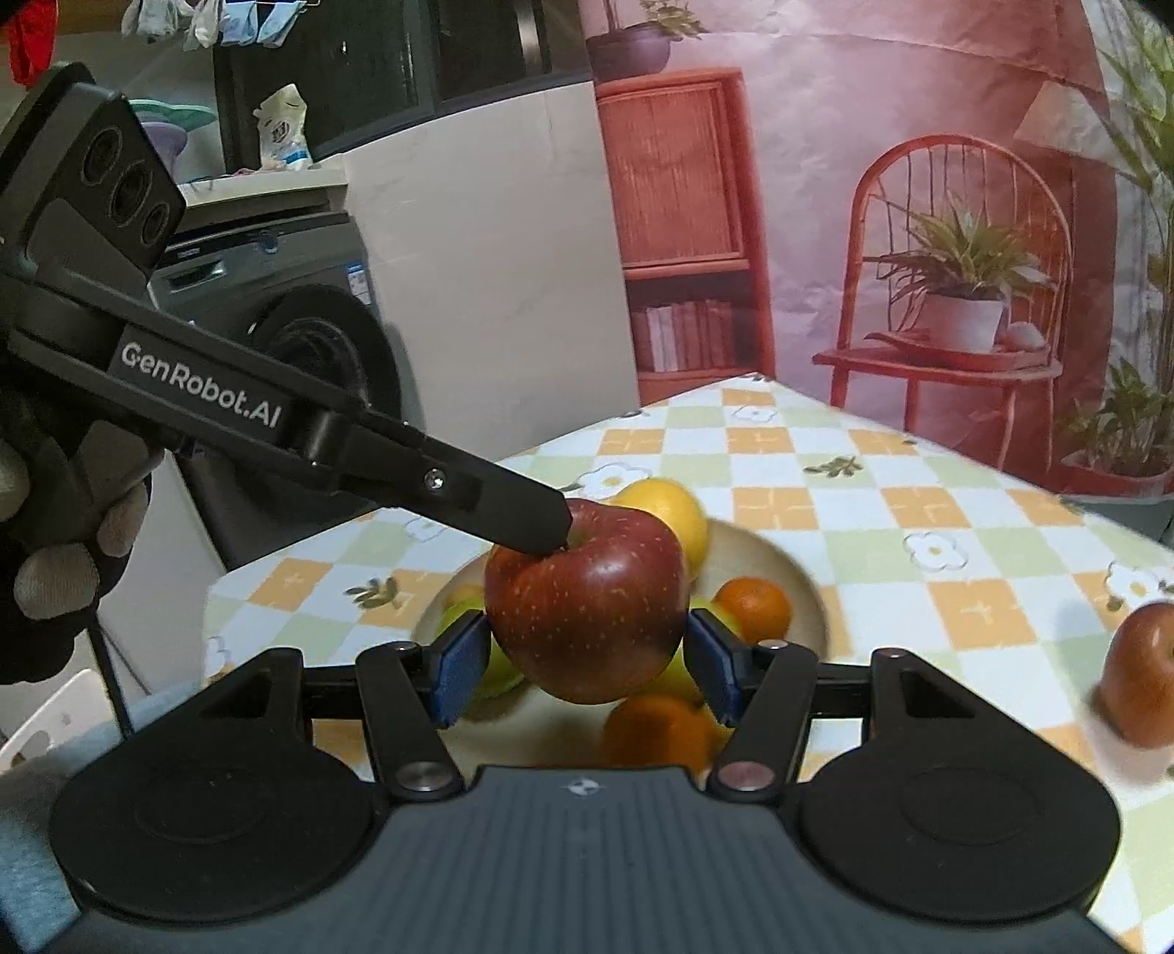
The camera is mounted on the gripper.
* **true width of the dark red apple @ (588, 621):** 52 mm.
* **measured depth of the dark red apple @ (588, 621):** 120 mm.
